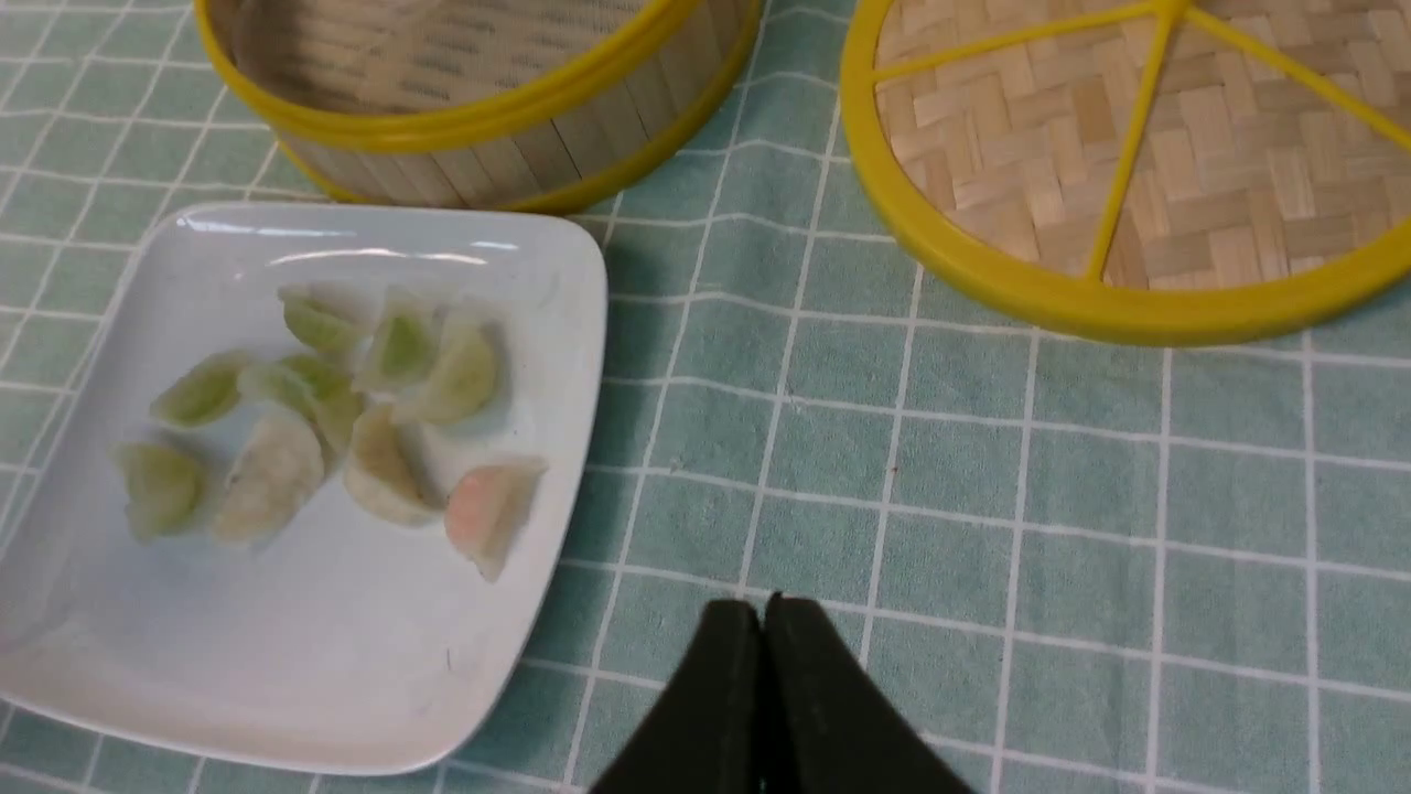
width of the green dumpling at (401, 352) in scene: 29 mm.
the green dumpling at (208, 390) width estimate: 27 mm.
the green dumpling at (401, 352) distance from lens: 434 mm.
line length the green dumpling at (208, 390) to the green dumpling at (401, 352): 93 mm.
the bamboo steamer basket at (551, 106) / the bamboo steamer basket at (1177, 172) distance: 244 mm.
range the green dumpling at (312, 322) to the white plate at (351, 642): 149 mm.
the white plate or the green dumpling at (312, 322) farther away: The green dumpling.
